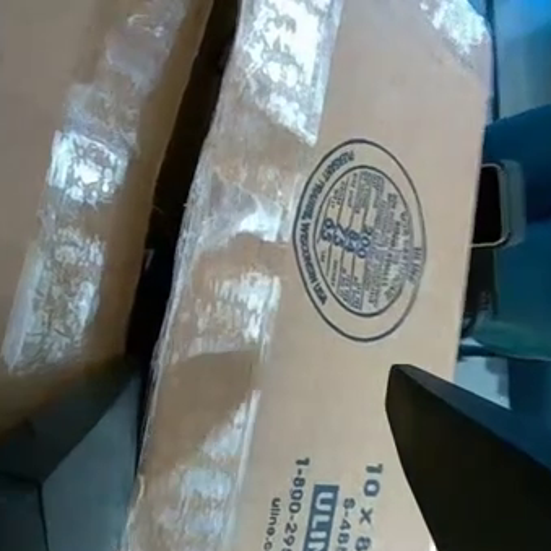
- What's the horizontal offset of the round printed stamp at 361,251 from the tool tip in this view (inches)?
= right 1
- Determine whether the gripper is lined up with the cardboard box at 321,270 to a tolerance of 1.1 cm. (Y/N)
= N
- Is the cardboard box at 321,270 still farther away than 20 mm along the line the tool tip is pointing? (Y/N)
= Y
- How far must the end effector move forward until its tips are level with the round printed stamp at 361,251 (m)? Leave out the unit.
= 0.04
